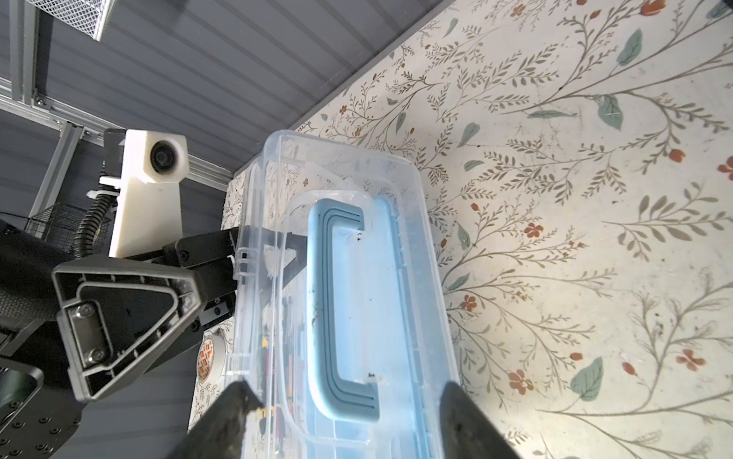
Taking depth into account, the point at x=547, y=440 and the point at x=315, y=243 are 24.0 cm apart.
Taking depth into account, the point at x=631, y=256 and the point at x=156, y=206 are 35.2 cm apart.
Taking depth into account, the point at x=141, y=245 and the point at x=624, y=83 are 40.6 cm apart.
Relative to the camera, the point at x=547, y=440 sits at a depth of 26.5 cm.
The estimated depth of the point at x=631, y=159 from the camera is 27.1 cm.
